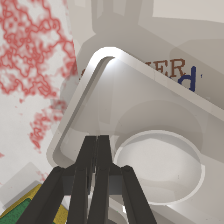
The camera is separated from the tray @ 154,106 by 16 cm.
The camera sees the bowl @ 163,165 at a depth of 17 cm.
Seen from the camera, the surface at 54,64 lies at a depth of 17 cm.
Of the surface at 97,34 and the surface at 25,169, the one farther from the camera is the surface at 25,169.
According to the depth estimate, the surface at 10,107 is 19 cm from the camera.
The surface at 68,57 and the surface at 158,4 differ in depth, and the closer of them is the surface at 158,4.
